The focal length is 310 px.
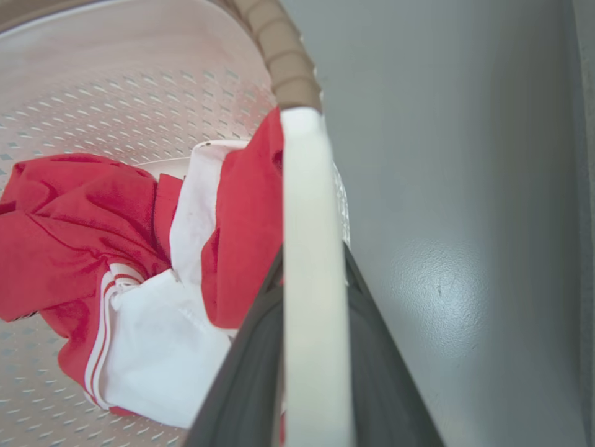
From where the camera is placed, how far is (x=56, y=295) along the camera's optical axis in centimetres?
18.0

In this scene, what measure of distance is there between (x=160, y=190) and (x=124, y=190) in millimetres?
22

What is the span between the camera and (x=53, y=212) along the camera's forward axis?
181 millimetres

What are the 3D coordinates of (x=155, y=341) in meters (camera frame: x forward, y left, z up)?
(0.165, 0.077, -0.064)

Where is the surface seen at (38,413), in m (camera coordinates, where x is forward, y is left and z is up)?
(0.195, 0.171, -0.126)

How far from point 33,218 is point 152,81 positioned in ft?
0.36

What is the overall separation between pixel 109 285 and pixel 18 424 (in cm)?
11.9

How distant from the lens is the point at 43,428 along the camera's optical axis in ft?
0.62

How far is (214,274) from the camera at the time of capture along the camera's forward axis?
149 mm

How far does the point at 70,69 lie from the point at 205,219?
0.11 meters

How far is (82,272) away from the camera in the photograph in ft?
0.59

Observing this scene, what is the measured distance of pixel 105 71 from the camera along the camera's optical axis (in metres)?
0.16

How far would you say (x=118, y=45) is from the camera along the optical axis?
14.5cm

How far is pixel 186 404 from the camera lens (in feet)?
0.54

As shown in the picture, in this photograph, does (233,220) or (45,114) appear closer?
(233,220)

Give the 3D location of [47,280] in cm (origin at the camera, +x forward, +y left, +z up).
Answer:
(17.9, 14.9, -3.4)

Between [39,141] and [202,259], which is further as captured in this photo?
[39,141]

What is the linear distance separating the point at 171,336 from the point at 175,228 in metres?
0.06

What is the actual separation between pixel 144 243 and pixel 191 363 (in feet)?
0.25

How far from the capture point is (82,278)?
7.08 inches
